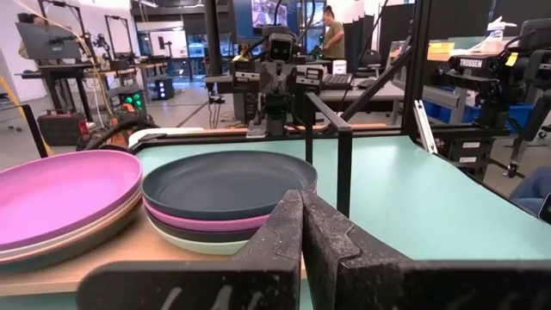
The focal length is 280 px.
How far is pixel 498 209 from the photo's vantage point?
0.403 meters

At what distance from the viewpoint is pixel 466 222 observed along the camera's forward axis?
1.236 ft

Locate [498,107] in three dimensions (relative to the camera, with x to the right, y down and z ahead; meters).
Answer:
(0.567, -0.129, 0.706)

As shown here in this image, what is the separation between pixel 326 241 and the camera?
7.0cm

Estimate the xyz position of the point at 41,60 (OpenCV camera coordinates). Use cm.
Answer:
(-261.8, -107.2, 305.7)

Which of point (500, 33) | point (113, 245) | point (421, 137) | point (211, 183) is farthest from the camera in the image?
point (500, 33)

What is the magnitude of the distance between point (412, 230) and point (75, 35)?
155.36 inches

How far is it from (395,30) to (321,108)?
12.094 feet

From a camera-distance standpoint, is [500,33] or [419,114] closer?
[419,114]

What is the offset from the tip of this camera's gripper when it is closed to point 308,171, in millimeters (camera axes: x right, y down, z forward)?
(27, -2, 230)

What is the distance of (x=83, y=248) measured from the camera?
10.73 inches

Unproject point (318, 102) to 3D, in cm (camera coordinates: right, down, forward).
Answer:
(4.6, -6.1, 31.1)

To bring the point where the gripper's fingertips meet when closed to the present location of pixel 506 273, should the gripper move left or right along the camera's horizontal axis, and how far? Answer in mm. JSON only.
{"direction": "right", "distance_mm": 19}

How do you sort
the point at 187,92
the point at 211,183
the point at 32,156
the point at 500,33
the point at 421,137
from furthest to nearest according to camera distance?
the point at 187,92, the point at 32,156, the point at 500,33, the point at 421,137, the point at 211,183

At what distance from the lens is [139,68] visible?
384.9 centimetres

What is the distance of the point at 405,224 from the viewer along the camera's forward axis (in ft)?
1.236

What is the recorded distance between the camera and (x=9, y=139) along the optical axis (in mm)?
3364

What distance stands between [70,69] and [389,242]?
12.535 feet

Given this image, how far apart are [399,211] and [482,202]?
136 mm

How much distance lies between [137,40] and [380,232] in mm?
4869

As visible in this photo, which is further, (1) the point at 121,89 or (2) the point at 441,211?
(1) the point at 121,89

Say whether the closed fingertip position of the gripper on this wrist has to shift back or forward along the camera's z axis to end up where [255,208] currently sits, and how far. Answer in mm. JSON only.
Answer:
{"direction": "forward", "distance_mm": 129}

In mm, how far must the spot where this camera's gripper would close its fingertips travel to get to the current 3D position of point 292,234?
41

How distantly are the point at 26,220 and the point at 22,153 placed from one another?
3.511 metres

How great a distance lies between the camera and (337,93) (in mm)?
1022

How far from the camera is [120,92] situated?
11.187 feet

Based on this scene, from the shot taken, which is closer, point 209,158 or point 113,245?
point 113,245
